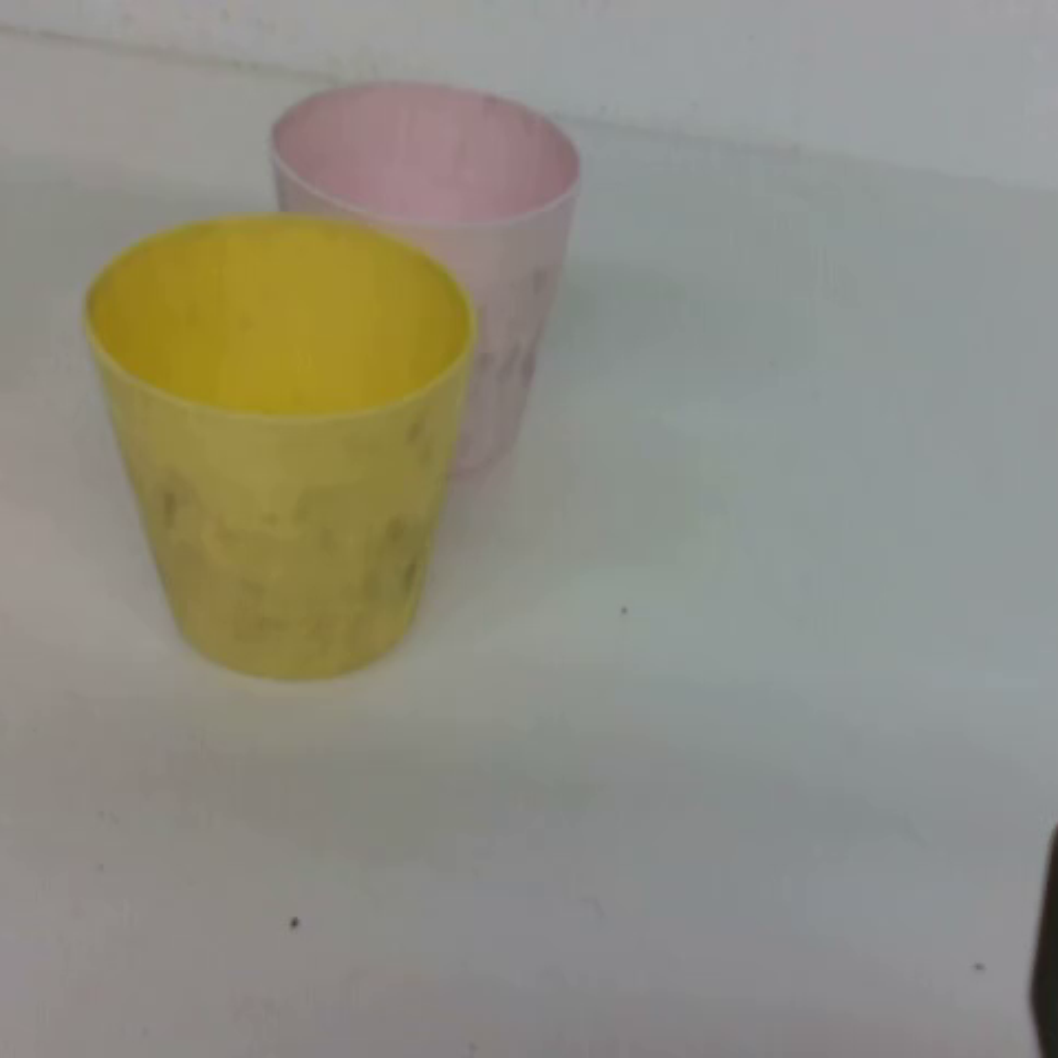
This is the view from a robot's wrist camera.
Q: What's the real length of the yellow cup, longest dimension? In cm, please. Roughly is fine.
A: close to 10 centimetres
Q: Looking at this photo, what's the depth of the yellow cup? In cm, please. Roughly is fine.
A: The depth is 25 centimetres.
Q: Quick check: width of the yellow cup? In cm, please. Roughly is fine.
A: Just about 7 centimetres.
